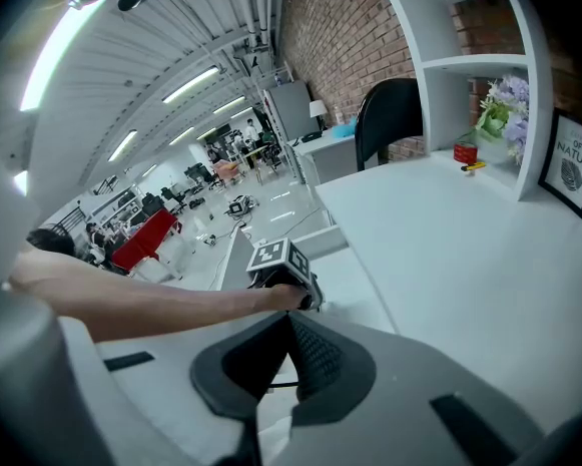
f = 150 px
From where the picture was taken, pixel column 182, row 264 is about 1.97 m away.
The z-distance from the camera to pixel column 162, row 246 is 2.82 m.
From the camera's viewpoint, the closer of pixel column 236, row 220 and pixel column 222, row 213 is pixel column 236, row 220.
In camera coordinates, pixel column 365, row 109 has a depth of 0.29 m.
The direct distance between pixel column 302, row 183 and pixel column 162, row 246 works out to 3.29 m.
Pixel column 238, row 128 sits deeper in the scene than pixel column 302, row 183, by 1.34 m.
